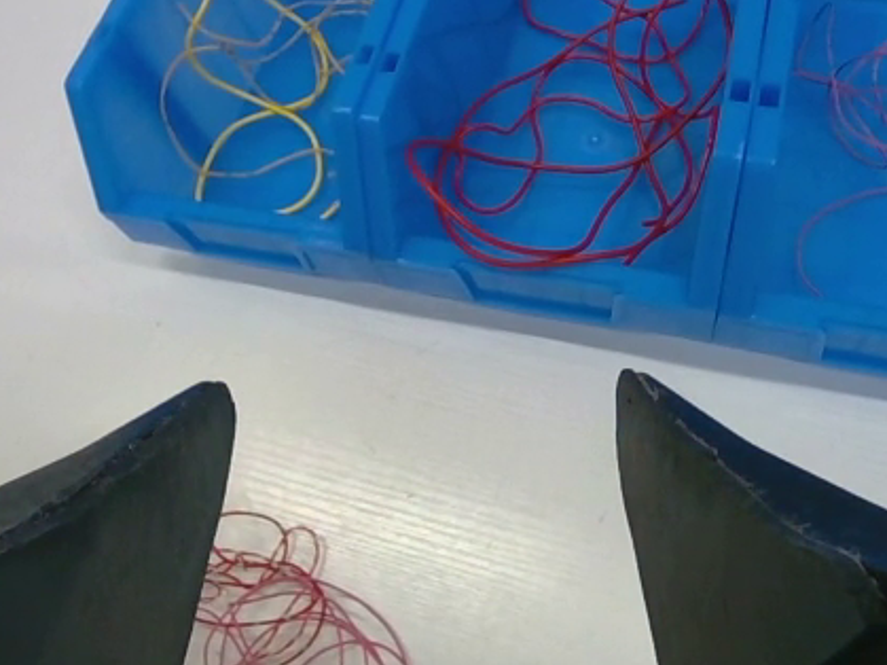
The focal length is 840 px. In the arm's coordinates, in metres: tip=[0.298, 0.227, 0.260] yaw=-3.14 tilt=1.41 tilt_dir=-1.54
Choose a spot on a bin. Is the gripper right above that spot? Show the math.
Bin: pixel (428, 240)
Spot straight below the gripper: (561, 618)
Offset right in the image ≈ -0.042 m
Offset up in the image ≈ 0.152 m
Image right, in the arm's axes = (cos(yaw), sin(yaw)) = (cos(-3.14), sin(-3.14)) = (-1.000, -0.002)
Image up, in the arm's axes = (-sin(yaw), cos(yaw)) = (0.002, -1.000)
Move = offset right · image right + offset up · image up = -0.042 · (-1.000, -0.002) + 0.152 · (0.002, -1.000) = (0.042, -0.152) m
New position = tip + move = (0.298, 0.227) + (0.042, -0.152) = (0.340, 0.075) m
Distance to move = √(0.042² + (-0.152)²) = 0.158 m
Lined up (within 0.02 m)? 0.158 ≥ 0.02, so no
